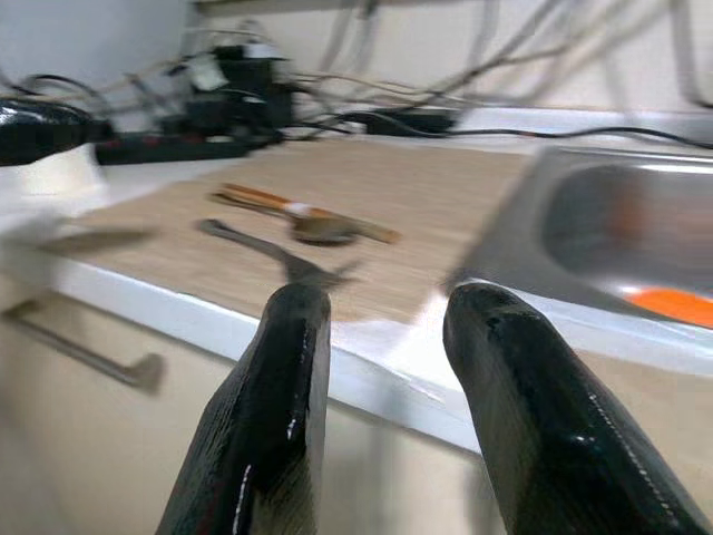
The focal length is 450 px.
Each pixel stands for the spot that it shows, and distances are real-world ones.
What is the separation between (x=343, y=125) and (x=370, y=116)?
4.3 cm

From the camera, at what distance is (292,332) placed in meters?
0.077

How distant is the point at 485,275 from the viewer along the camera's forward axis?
0.279m

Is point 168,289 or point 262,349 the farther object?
point 168,289

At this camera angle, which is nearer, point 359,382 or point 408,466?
point 359,382

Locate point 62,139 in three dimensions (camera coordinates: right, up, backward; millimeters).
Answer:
(-166, 69, -258)

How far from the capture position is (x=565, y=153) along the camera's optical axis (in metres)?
0.549

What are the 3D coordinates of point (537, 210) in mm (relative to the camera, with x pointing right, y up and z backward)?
(164, 44, -398)

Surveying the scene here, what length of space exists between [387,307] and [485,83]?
523 millimetres

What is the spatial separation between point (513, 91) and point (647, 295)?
34.2cm

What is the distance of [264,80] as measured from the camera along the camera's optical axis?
28.73 inches

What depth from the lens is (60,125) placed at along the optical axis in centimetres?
25.5

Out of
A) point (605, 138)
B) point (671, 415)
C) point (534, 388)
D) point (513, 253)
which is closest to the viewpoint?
point (534, 388)

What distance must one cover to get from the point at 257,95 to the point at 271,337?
0.730 meters

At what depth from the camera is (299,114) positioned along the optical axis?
0.814 meters

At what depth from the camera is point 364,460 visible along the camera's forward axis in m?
0.273

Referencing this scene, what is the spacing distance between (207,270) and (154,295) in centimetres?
3.6

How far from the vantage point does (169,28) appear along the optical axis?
31.43 inches

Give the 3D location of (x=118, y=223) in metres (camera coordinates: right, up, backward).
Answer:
(-0.202, 0.031, -0.389)

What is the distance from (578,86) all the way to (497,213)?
349 mm

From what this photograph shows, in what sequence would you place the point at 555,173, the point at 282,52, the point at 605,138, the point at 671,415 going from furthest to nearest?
1. the point at 282,52
2. the point at 605,138
3. the point at 555,173
4. the point at 671,415

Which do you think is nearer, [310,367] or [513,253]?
[310,367]

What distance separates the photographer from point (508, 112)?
2.127ft
